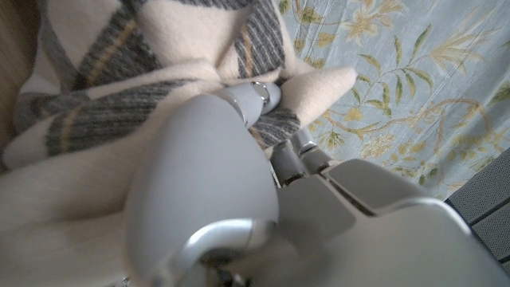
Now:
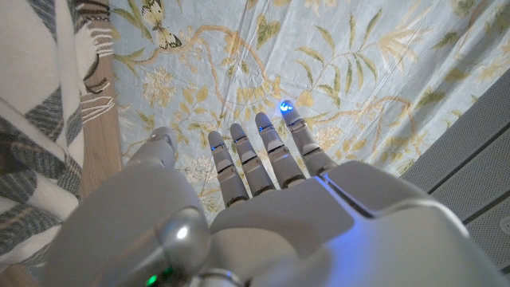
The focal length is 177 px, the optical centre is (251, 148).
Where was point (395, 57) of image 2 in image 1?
[453, 63]
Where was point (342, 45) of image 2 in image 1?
[388, 64]
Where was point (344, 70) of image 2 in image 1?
[393, 84]
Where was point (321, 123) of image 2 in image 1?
[372, 132]
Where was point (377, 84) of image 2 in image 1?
[433, 91]
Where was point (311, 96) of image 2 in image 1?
[360, 111]
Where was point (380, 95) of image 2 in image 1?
[438, 99]
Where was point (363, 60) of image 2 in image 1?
[414, 72]
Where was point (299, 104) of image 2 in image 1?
[347, 119]
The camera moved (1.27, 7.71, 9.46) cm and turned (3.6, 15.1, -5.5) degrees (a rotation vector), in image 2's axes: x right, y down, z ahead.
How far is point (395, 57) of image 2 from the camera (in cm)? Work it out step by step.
In image 1: (453, 63)
Lens distortion: small, but non-square pixels can throw off triangulation
Depth by eye ~ 37.3 cm
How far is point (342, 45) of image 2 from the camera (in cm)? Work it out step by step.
In image 1: (388, 64)
Lens distortion: small, but non-square pixels can throw off triangulation
Depth by eye ~ 36.1 cm
